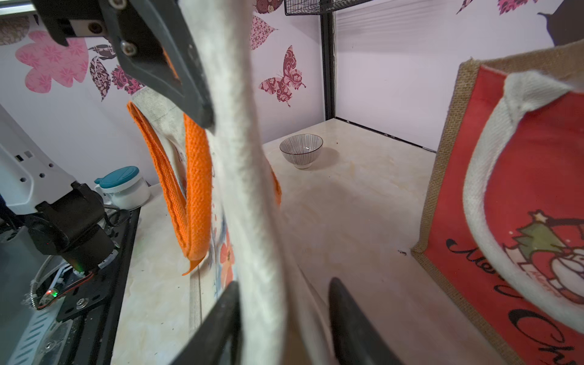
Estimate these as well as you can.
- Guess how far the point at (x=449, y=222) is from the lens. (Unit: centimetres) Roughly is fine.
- Estimated at 25 centimetres.
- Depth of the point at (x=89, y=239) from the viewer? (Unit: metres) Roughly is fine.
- Around 0.35 metres.
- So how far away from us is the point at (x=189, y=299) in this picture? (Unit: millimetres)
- Estimated at 311 millimetres.
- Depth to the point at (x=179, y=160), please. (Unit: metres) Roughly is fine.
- Roughly 0.20 metres.
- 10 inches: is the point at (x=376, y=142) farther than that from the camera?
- yes
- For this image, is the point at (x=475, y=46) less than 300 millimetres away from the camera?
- no
